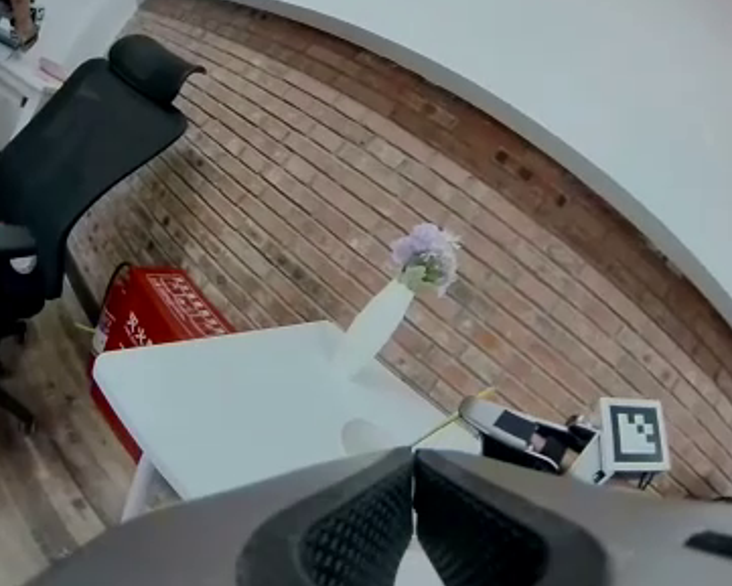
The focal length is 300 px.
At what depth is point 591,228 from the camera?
0.65m

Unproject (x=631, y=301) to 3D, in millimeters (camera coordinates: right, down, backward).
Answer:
(683, 19, -617)

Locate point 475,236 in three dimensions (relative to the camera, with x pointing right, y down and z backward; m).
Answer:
(0.275, -0.147, -0.737)

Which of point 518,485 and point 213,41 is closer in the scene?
point 518,485

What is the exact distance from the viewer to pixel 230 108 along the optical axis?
97.1 cm

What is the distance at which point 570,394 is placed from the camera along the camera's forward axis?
0.66 m

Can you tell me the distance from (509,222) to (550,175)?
174 millimetres

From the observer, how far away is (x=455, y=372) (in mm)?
745

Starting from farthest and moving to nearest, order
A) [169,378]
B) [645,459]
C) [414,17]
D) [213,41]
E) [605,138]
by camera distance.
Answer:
[213,41] > [414,17] > [605,138] > [169,378] > [645,459]

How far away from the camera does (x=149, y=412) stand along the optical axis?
10.53 inches

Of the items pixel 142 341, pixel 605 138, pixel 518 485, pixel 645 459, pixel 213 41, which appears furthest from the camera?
pixel 213 41

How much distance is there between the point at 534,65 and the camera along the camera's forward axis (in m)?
0.56

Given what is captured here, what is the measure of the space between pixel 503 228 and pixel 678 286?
527 millimetres

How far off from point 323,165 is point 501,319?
0.66m

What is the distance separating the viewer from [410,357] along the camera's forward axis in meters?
0.78

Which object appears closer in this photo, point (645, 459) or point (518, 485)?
point (518, 485)

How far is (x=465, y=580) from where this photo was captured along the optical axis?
0.07 m

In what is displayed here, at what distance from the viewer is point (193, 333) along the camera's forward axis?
2.541 feet

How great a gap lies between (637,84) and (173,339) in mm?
1334

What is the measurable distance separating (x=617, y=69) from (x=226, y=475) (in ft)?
3.47

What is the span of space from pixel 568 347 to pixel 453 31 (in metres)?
0.87

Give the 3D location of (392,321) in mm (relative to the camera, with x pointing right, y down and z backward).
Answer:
(48, 53, -567)

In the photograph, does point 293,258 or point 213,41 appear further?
point 213,41
